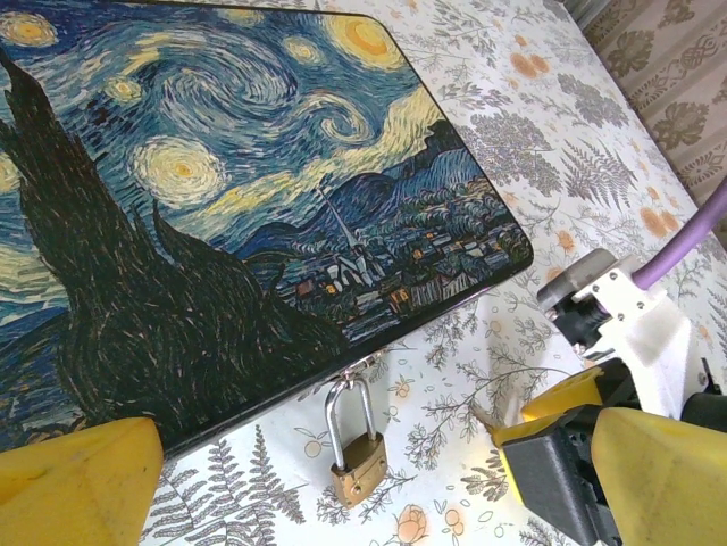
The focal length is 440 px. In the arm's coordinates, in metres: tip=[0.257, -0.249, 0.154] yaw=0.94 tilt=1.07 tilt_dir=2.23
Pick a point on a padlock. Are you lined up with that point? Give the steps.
Padlock: pixel (359, 466)
Spot straight below the gripper: (234, 493)
Offset right in the image ~ 0.050 m
Offset up in the image ~ 0.010 m
Image right, in the arm's axes = (cos(yaw), sin(yaw)) = (cos(0.94), sin(0.94)) = (0.590, 0.808)
Image up, in the arm's axes = (-sin(yaw), cos(yaw)) = (-0.808, 0.590)
Move = offset right * image right + offset up * image up = 0.050 * (0.590, 0.808) + 0.010 * (-0.808, 0.590) = (0.021, 0.046) m
New position = tip + move = (0.257, -0.249) + (0.021, 0.046) = (0.278, -0.203) m
Distance to move = sqrt(0.021**2 + 0.046**2) = 0.051 m
Lined up (within 0.02 m)? 0.051 >= 0.02, so no
